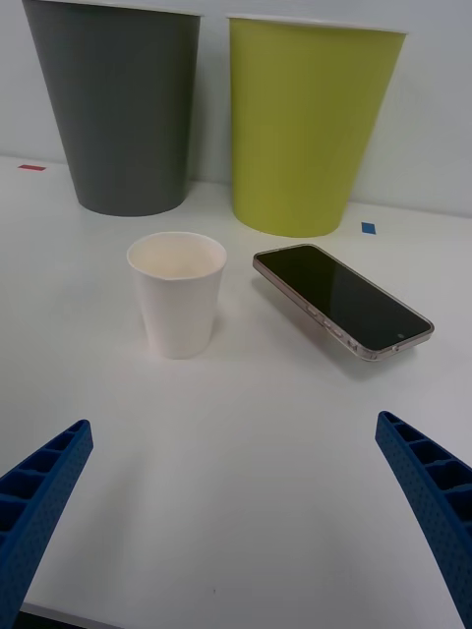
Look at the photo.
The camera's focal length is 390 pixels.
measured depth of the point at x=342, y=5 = 19 inches.
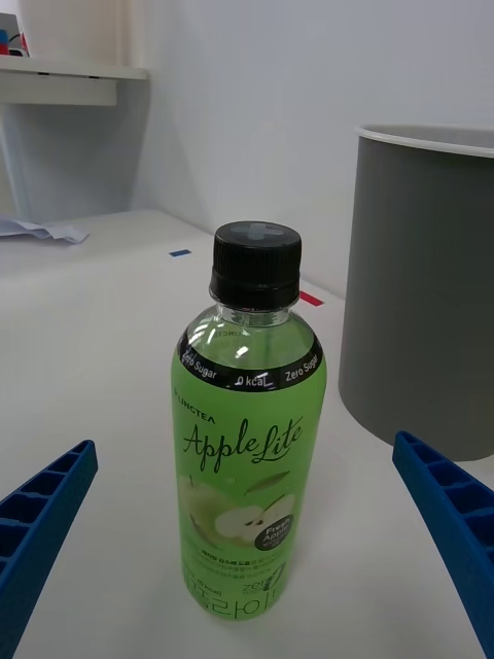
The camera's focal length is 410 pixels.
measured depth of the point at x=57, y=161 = 49 inches.
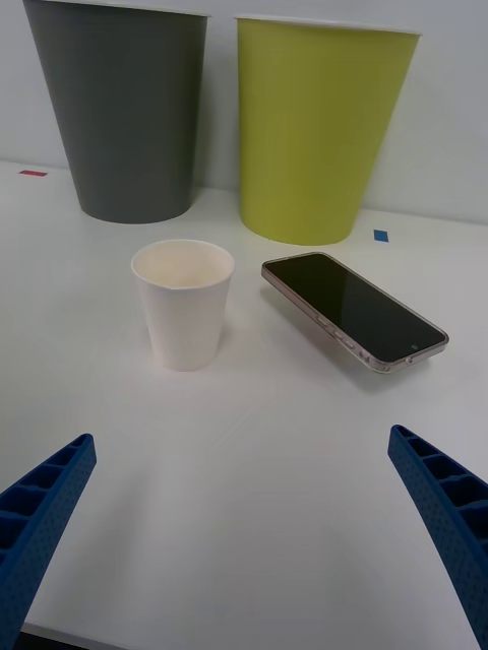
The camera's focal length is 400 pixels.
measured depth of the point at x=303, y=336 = 14 inches.
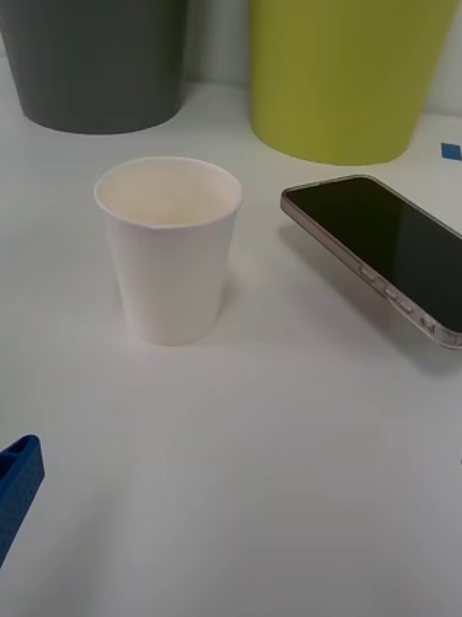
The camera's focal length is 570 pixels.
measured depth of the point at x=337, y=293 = 14 inches.
